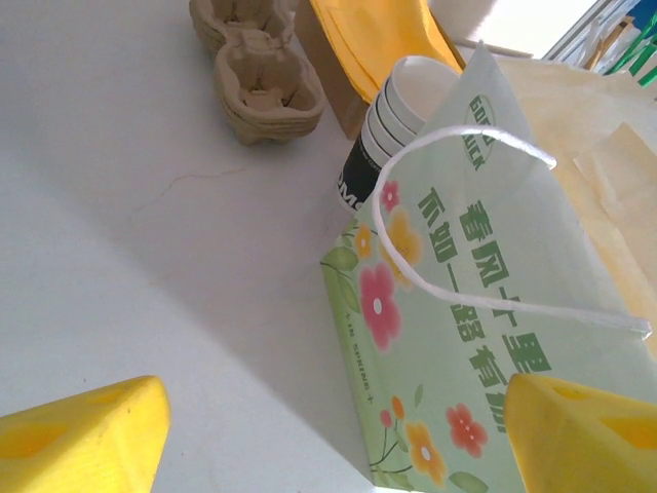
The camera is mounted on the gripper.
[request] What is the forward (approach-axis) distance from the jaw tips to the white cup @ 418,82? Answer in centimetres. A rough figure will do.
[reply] Along where the gripper points, the separation between its tips and the white cup @ 418,82 is 30 centimetres.
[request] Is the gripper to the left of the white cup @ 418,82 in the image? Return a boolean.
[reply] True
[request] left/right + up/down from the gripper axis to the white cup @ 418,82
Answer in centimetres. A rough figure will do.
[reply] To line the gripper up with the white cup @ 418,82 in its own frame, it should move 7 centimetres to the right and 5 centimetres up.
